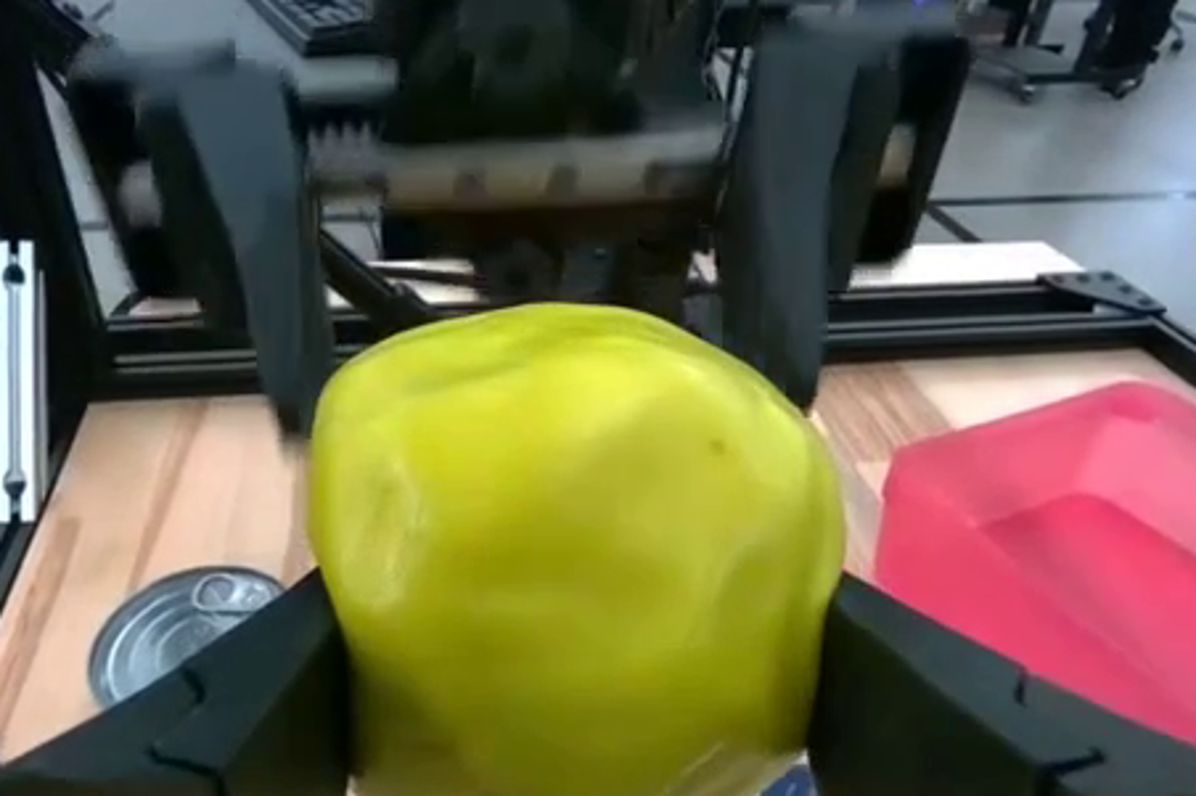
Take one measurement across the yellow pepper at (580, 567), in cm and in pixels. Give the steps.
Actual size ≈ 5.2 cm
Opposite edges: (337, 612), (840, 521)
Apparent size = sqrt((840 - 337)^2 + (612 - 521)^2) = 511 px
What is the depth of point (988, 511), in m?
0.447
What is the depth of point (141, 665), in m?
0.336
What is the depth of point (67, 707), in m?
0.354
